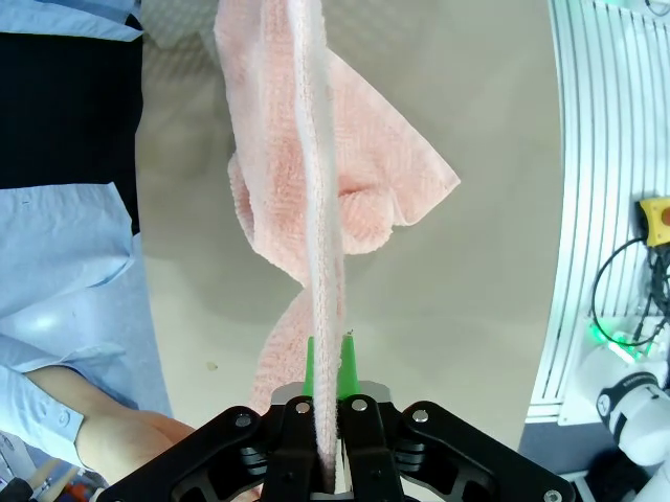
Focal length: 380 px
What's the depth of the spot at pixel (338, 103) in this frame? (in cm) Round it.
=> 44 cm
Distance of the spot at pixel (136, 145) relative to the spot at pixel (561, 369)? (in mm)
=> 837 mm
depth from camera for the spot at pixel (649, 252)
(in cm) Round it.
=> 54 cm
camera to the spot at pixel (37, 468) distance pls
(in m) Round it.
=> 1.68 m
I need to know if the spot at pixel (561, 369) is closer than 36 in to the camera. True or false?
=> True
